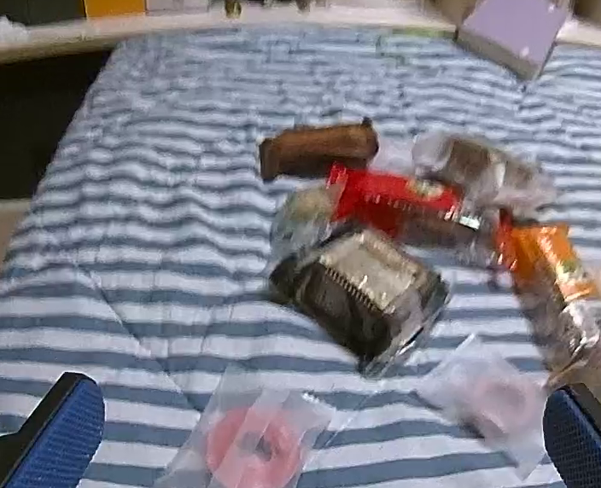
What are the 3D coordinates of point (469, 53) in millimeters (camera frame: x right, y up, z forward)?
(185, 209, 534)

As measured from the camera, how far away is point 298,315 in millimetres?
283

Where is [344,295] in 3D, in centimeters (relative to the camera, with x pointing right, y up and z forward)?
(2.2, -2.6, 26.9)

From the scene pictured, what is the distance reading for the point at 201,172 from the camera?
37.3 cm

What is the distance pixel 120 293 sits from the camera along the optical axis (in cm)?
28.4

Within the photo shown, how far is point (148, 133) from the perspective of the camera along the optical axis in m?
0.402

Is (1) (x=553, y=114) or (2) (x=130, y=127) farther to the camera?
(1) (x=553, y=114)

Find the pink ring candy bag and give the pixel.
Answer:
[247,450]

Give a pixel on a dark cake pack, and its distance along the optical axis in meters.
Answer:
(359, 290), 0.266 meters

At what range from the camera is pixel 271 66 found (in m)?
0.498

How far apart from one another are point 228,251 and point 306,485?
0.488 feet

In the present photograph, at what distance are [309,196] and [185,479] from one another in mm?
184

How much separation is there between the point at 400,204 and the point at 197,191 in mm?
136

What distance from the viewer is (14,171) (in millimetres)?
706

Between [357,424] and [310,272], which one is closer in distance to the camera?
[357,424]

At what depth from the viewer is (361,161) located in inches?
14.74

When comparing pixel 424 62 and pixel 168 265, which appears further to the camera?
pixel 424 62

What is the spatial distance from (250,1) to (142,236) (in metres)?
0.469

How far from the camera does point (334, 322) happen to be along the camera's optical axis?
0.274m
